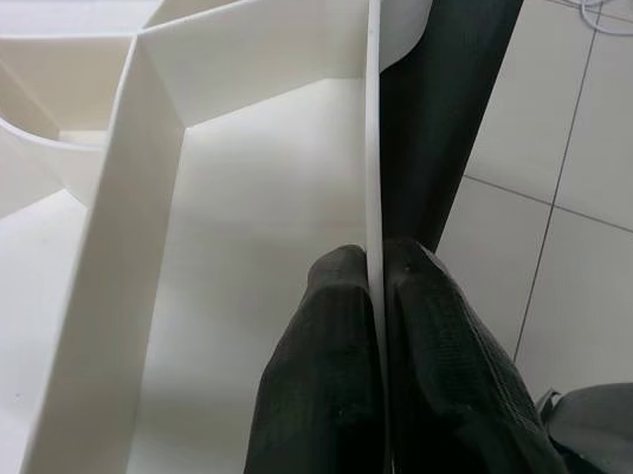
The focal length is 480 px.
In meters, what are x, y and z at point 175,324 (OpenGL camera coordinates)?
(-0.039, -0.025, -0.138)

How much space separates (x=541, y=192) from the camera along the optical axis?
0.916 m

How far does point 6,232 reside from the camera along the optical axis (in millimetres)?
164

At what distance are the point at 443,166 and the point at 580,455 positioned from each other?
0.385m

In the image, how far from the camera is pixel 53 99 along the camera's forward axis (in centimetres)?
16.7

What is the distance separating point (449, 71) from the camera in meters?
0.163

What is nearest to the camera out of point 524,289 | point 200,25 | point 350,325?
point 350,325

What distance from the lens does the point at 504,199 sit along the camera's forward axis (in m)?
0.917

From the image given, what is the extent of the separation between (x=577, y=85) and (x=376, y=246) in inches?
44.18

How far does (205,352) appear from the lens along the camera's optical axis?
5.17 inches

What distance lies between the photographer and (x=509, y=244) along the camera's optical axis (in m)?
0.882

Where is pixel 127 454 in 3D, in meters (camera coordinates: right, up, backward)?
(-0.047, -0.054, -0.122)

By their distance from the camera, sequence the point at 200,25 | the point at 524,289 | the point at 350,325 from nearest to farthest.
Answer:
1. the point at 350,325
2. the point at 200,25
3. the point at 524,289

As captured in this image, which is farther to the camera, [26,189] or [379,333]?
[26,189]

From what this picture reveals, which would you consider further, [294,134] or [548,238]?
[548,238]

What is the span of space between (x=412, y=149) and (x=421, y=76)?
0.097 ft

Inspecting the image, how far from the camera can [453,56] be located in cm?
16.5

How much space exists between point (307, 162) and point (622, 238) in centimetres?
90.4

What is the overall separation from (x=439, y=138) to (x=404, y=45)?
1.52 inches

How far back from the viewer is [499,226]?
0.896m

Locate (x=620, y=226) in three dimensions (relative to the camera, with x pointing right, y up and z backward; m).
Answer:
(0.563, 0.020, -0.874)

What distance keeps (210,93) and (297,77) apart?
0.031 m

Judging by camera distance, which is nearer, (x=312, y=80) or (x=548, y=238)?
(x=312, y=80)
